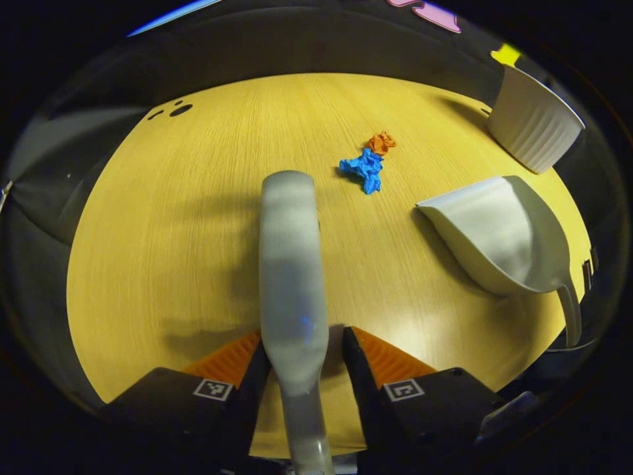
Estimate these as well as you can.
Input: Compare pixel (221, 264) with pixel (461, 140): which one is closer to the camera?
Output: Pixel (221, 264).
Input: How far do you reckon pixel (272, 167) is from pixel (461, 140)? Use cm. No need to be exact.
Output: 32 cm.
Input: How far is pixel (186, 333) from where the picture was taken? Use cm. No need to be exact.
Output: 15 cm.
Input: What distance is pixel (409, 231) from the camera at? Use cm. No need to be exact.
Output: 19 cm.
